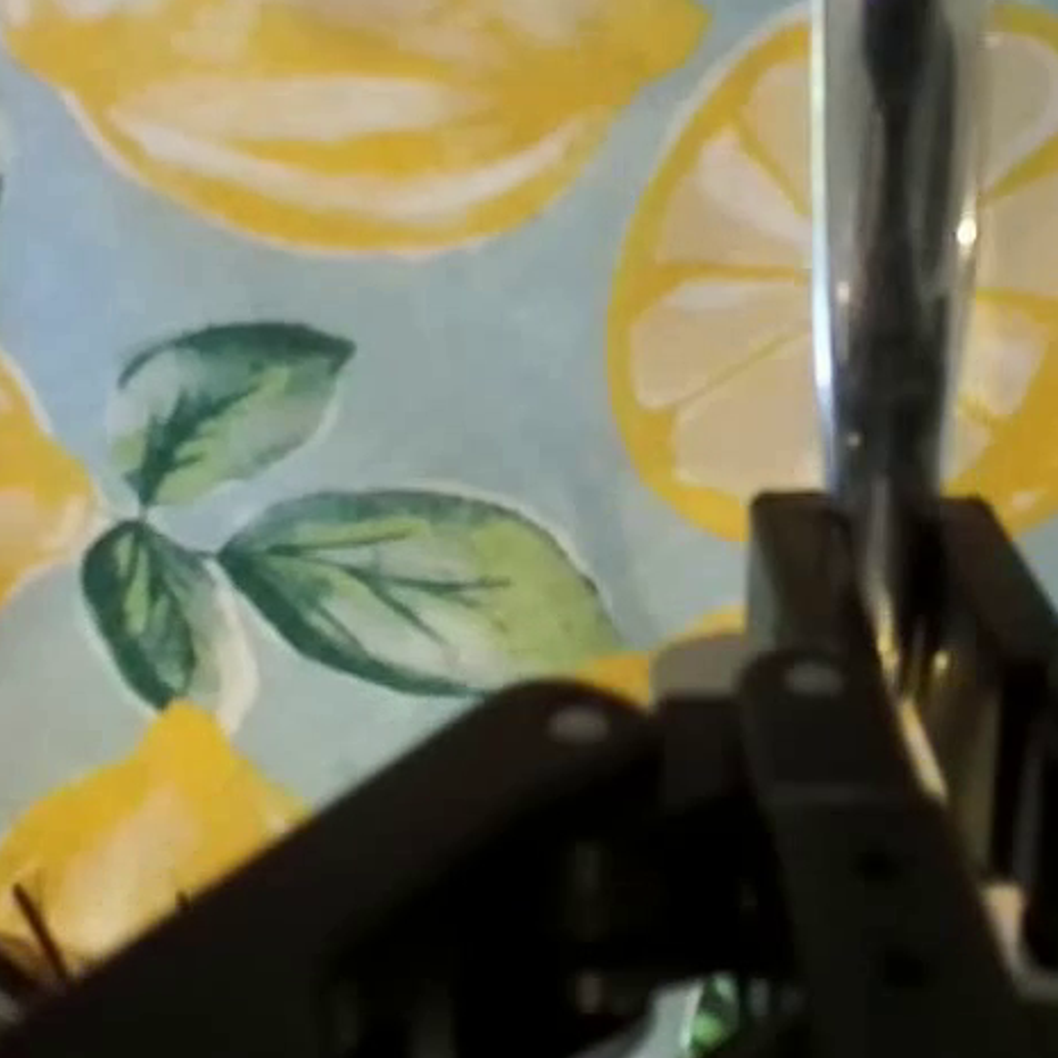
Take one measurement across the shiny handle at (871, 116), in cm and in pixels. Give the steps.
Real span ≈ 1.5 cm
Endpoints: (815, 113), (974, 122)
Apparent span = √((974 − 815)² + (122 − 113)²) = 159 px
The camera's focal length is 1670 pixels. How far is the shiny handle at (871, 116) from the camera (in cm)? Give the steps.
Distance from the camera = focal length × real span ÷ apparent span = 1670 × 1.5 ÷ 159 = 15.8 cm
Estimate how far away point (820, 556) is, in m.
0.153
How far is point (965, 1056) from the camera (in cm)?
8.0
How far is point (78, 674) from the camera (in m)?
0.251
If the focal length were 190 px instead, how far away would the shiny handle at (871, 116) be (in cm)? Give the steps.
Distance from the camera = focal length × real span ÷ apparent span = 190 × 1.5 ÷ 159 = 1.8 cm
